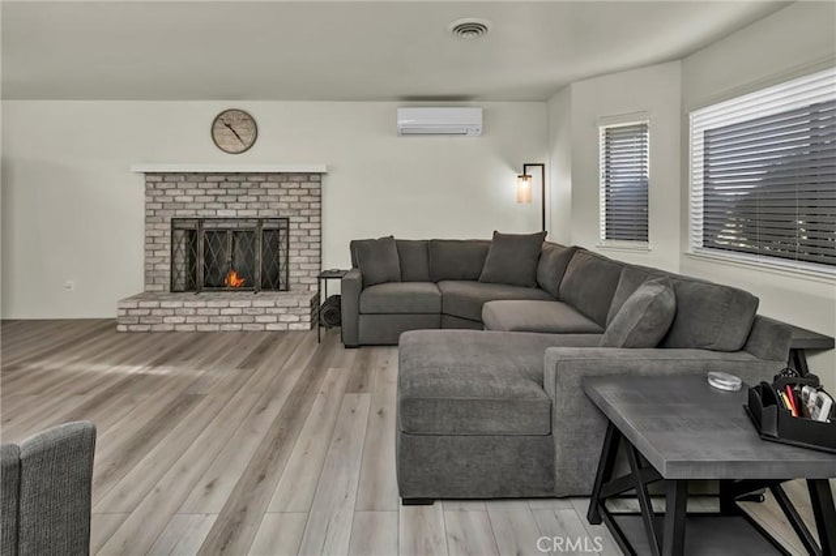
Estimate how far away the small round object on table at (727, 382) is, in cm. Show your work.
Edge pixels: (706, 378), (742, 385)
Actual size ≈ 13.0 cm
Apparent size = √((742 − 706)² + (385 − 378)²) = 37 px
Focal length ≈ 530 px
Distance = focal length × actual size / apparent size = 530 × 13.0 / 37 = 186.2 cm
